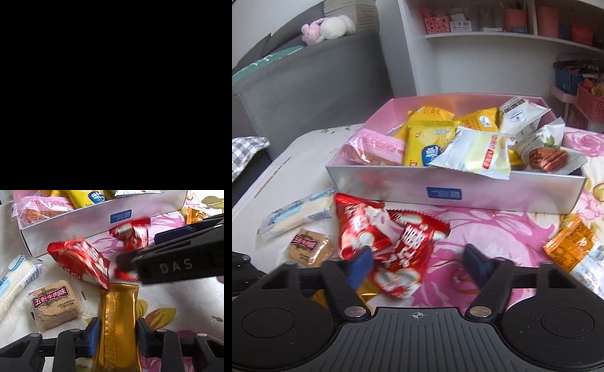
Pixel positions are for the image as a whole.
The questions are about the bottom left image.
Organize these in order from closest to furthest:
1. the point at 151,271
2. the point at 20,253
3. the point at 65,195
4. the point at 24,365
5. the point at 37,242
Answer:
the point at 24,365 → the point at 151,271 → the point at 37,242 → the point at 20,253 → the point at 65,195

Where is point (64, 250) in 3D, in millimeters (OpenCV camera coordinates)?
(-46, -30, 174)

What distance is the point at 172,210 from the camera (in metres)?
0.272

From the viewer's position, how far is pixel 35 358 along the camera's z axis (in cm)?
7.6

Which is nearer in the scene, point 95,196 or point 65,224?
point 65,224

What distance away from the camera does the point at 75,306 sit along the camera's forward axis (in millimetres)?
159

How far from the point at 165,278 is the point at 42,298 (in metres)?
0.109

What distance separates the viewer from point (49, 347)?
0.090 meters

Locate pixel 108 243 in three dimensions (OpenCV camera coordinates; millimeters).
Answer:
(-5, -47, 228)

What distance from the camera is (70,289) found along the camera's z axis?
0.167 m

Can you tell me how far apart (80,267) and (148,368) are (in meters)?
0.110

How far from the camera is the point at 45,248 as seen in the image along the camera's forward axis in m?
0.213

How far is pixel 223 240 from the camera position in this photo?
0.263 feet

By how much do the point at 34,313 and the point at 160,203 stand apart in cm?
21.9

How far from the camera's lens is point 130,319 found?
0.445ft

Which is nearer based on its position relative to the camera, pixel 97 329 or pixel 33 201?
pixel 97 329

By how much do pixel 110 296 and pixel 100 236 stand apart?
11.2 cm
